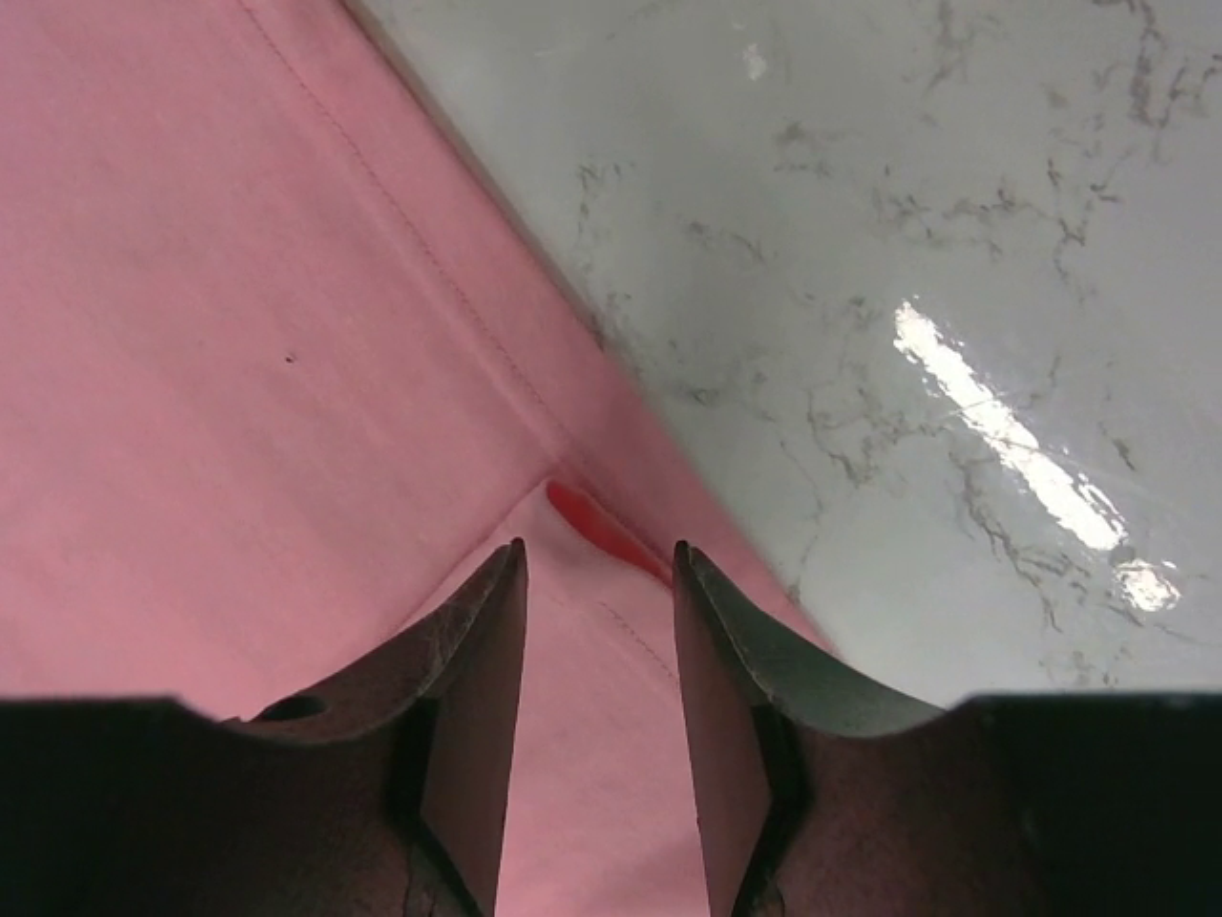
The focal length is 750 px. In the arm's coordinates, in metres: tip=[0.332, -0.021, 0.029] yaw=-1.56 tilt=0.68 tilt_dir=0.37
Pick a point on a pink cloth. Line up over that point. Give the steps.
Pink cloth: pixel (298, 381)
Where the gripper would land: (619, 537)
Offset right in the picture ≈ -0.077 m
Offset up in the picture ≈ 0.033 m
Picture right, in the arm's axes = (cos(yaw), sin(yaw)) = (cos(-1.56), sin(-1.56)) = (0.011, -1.000)
Picture up, in the arm's axes = (-sin(yaw), cos(yaw)) = (1.000, 0.011)
Move = offset right × picture right + offset up × picture up = -0.077 × (0.011, -1.000) + 0.033 × (1.000, 0.011) = (0.032, 0.077) m
New position = tip + move = (0.332, -0.021) + (0.032, 0.077) = (0.364, 0.056) m
Length of the move = √(0.032² + 0.077²) = 0.083 m
Already lined up (within 0.02 m)? 0.083 ≥ 0.02, so no
